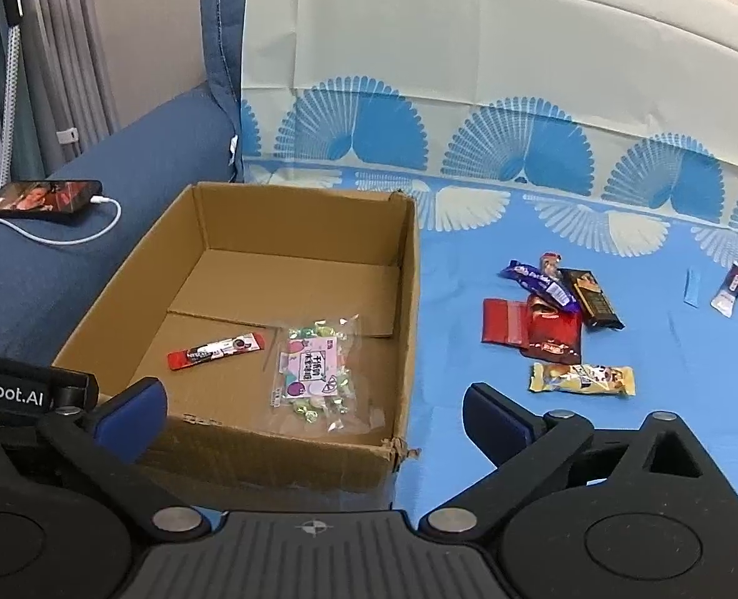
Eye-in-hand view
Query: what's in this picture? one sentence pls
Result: A black gripper faces an open cardboard box holding a couple of packaged items, with more wrapped snacks on a blue patterned cloth to the right and a phone on a blue sofa arm to the left.
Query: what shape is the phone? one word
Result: Rectangular
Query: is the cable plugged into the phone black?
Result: No, the phone's cable is white.
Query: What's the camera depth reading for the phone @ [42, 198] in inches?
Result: ~17.3 in
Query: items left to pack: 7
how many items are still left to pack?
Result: 7 items
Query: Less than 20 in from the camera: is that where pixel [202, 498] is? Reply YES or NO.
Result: YES
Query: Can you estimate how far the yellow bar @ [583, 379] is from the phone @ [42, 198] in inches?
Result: ~25.3 in
